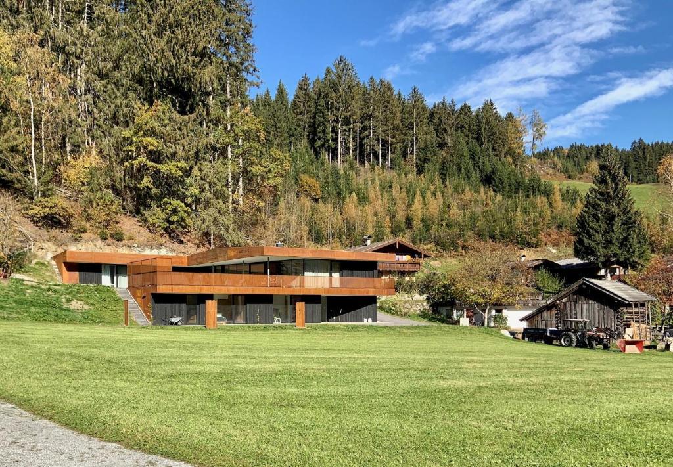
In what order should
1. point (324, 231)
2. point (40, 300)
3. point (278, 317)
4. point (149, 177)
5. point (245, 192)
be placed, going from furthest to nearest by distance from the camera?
point (324, 231)
point (245, 192)
point (149, 177)
point (278, 317)
point (40, 300)

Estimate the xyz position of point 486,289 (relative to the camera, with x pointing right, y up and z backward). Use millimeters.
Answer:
(11329, -4233, -42938)

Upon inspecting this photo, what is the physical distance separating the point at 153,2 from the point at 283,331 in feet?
125

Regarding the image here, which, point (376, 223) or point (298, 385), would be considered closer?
point (298, 385)

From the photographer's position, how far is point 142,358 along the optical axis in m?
14.1

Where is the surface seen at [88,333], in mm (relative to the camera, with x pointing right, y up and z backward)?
(-8818, -3574, -20141)

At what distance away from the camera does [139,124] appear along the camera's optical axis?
157 feet

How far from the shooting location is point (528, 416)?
27.6ft

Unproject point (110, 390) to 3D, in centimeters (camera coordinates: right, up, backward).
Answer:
(-402, -280, -1010)

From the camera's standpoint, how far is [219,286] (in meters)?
33.4

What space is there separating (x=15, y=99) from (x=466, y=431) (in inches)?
1825

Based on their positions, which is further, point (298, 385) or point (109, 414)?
point (298, 385)

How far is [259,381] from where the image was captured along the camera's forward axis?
1139 centimetres

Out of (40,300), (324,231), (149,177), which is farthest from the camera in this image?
(324,231)

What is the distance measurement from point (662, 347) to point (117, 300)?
98.6 feet

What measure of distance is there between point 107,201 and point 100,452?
143 ft

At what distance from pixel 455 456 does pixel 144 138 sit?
45.3 meters

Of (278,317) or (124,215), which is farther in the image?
(124,215)

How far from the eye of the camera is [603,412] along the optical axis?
29.0 feet

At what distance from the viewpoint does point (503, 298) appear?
4316 cm

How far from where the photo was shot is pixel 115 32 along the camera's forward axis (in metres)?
54.7

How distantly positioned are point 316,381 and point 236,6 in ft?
161

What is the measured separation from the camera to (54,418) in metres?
8.25
